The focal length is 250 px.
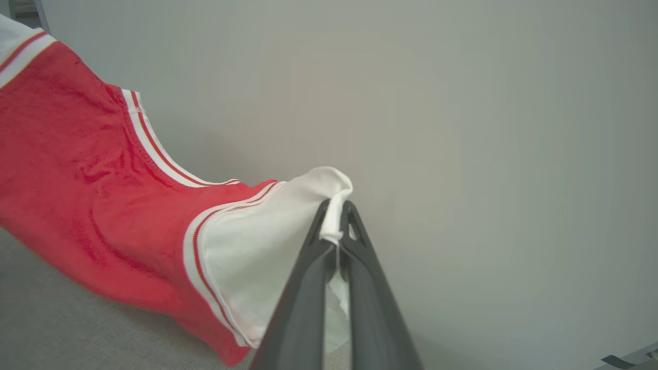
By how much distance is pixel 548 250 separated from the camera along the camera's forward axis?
32.0cm

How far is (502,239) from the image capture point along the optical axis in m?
0.338

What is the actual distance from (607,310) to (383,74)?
448 millimetres

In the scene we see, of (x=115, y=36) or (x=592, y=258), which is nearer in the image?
(x=592, y=258)

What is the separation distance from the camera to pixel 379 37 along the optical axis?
268 millimetres

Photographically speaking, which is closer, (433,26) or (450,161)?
(433,26)

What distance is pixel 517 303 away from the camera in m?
0.375

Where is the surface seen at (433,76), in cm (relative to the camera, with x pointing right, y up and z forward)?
(11.2, 11.4, 26.9)

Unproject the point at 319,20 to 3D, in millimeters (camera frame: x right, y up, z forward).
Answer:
(-10, 183, 282)

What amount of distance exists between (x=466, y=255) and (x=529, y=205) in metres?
0.113

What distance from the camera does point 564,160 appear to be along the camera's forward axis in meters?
0.260

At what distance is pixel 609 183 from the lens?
253 mm

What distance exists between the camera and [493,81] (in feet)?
0.832

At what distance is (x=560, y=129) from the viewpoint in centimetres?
24.9

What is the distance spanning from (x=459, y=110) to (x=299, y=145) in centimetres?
21.5

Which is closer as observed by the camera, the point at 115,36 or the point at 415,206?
the point at 415,206

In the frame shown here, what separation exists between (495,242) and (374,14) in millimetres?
326

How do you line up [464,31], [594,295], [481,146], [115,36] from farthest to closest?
[115,36] > [594,295] > [481,146] > [464,31]

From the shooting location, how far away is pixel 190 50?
37.2 centimetres

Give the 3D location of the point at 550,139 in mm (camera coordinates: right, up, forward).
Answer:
(230, 46, 256)

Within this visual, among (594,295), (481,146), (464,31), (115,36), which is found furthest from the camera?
(115,36)

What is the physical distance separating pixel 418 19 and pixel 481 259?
326 mm
